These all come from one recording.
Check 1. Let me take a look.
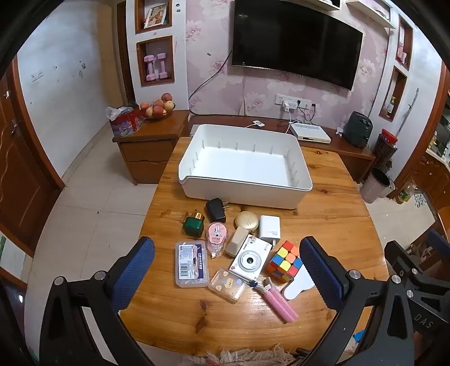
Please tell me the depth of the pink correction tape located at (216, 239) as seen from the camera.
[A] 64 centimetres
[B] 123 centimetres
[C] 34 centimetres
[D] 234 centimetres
C
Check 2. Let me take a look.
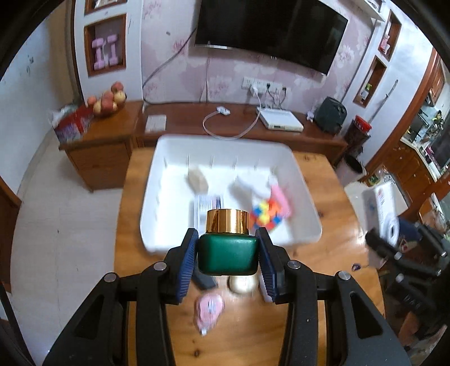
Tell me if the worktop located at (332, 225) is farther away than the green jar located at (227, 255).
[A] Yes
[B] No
A
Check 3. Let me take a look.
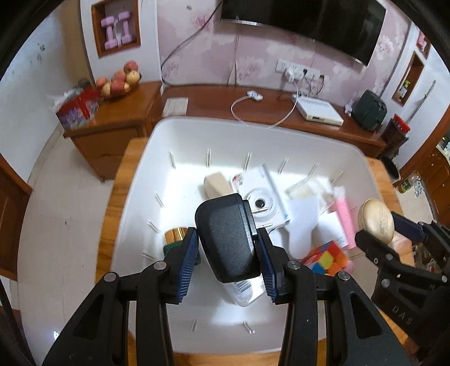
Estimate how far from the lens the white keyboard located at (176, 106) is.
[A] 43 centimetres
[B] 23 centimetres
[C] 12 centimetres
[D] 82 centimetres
D
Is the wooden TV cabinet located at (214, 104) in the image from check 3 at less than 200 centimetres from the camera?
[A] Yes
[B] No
A
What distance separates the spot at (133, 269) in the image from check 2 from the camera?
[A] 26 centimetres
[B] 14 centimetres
A
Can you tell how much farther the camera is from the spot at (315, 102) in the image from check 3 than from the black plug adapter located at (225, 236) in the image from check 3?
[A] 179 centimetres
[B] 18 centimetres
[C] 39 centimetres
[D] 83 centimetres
D
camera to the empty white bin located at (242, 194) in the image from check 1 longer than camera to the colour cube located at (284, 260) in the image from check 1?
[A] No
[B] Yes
B
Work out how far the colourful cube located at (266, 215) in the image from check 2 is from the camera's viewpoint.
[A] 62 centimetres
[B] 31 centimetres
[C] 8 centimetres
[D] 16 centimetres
B
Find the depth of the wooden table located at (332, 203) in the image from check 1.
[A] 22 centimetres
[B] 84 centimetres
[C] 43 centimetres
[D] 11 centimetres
C
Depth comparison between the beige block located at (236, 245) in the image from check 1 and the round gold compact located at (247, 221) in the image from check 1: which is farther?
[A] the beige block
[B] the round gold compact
B
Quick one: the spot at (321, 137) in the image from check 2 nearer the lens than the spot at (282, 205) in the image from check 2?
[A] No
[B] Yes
A
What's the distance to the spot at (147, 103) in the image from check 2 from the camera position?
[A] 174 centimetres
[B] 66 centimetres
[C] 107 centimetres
C
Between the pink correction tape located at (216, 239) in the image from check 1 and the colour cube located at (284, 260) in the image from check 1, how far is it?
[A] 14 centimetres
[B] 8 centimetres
A
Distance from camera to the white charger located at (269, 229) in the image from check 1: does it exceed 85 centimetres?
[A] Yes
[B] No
B
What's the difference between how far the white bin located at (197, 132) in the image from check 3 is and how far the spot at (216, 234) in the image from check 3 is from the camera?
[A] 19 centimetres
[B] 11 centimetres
B
